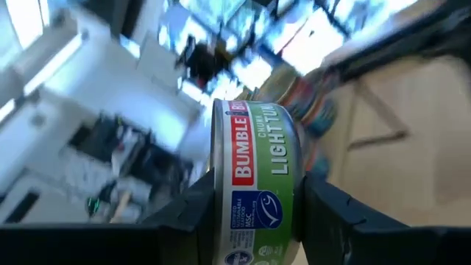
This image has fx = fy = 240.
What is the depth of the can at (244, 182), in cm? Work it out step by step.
True size ≈ 3.1 cm
Opposite edges: (215, 182), (300, 182)
Size in the image = 300 - 215 = 85 px
Distance from the camera = focal length * true size / size in the image = 240 * 3.1 / 85 = 8.8 cm
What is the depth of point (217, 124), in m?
0.09
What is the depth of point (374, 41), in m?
0.58
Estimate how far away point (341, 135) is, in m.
0.51
